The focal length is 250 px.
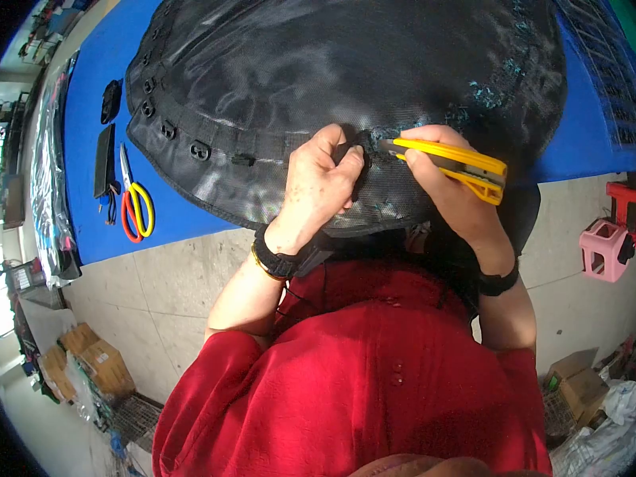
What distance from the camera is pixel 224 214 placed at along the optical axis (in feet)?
1.13

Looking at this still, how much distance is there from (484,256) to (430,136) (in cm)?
14.5

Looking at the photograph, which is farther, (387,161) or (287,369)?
(387,161)

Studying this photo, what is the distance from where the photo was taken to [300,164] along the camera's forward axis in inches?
9.39

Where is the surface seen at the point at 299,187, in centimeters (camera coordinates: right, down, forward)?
(-1.9, -5.2, 24.3)

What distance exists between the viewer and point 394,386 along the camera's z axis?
0.563 feet

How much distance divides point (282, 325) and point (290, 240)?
6.87 inches

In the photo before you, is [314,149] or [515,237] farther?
[515,237]

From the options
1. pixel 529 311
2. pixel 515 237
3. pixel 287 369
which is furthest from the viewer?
pixel 515 237

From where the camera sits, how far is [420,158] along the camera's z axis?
21.6 centimetres

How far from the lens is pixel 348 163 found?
0.826 ft

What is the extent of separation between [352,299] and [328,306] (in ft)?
0.12

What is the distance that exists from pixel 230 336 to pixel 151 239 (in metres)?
0.26

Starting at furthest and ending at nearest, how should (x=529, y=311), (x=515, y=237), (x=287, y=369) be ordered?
(x=515, y=237)
(x=529, y=311)
(x=287, y=369)

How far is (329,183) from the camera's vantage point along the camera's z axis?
0.785 ft

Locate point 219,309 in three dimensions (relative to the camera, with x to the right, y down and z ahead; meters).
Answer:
(-0.142, 0.101, 0.319)

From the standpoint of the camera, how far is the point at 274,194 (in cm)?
32.2

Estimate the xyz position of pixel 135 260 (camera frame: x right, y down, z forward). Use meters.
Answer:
(-1.305, 0.166, 1.382)

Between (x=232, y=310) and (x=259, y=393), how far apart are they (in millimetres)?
154

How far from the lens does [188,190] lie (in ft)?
1.13

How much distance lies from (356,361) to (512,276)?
0.21 m

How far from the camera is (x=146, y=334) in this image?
4.891ft

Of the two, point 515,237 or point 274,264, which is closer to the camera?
point 274,264
